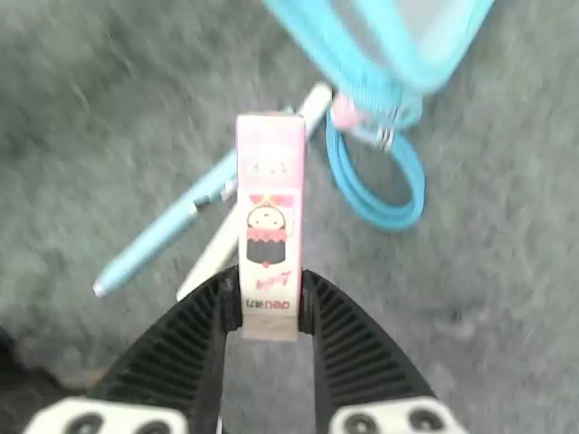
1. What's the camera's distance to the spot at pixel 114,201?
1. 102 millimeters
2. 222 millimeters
2.
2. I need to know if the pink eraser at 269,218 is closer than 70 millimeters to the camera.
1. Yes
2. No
2.
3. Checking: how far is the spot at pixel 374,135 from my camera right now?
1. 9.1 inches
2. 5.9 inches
1.
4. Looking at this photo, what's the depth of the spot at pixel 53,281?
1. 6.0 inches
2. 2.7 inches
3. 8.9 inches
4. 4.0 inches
3.
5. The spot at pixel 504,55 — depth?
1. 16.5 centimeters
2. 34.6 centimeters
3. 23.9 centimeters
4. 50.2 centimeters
3.
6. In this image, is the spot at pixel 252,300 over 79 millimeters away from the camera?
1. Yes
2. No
1.
